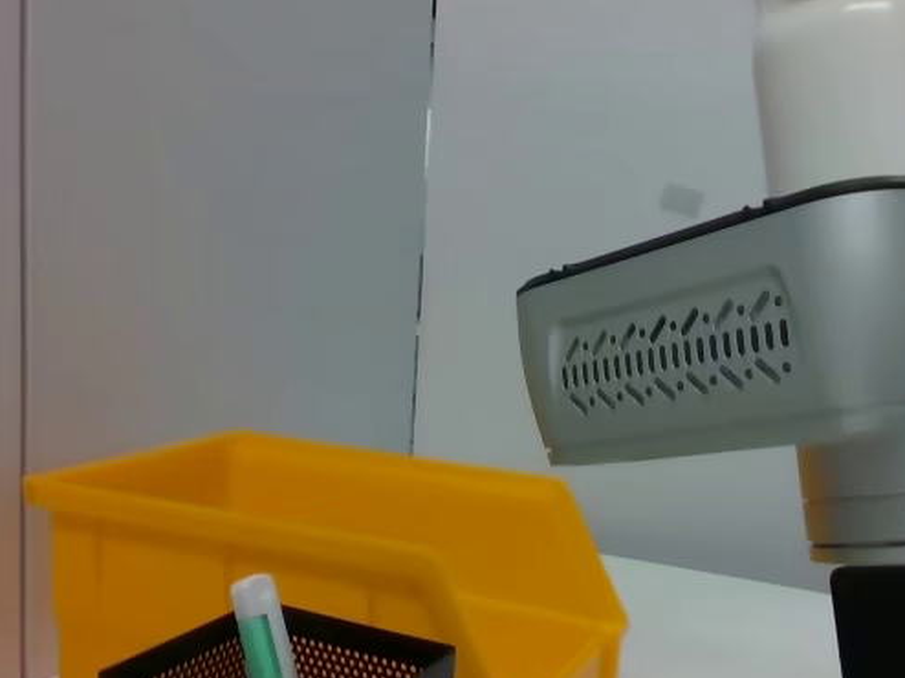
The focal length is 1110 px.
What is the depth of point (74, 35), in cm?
53.1
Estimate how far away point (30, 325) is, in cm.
52.2
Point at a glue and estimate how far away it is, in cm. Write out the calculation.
Pixel: (272, 653)
Edge pixels: (246, 662), (292, 651)
Apparent size = √((292 − 246)² + (662 − 651)²) = 47 px
Physical size ≈ 1.4 cm
Depth = focal length × physical size / apparent size = 1110 × 1.4 / 47 = 33.1 cm
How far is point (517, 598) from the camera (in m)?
0.52
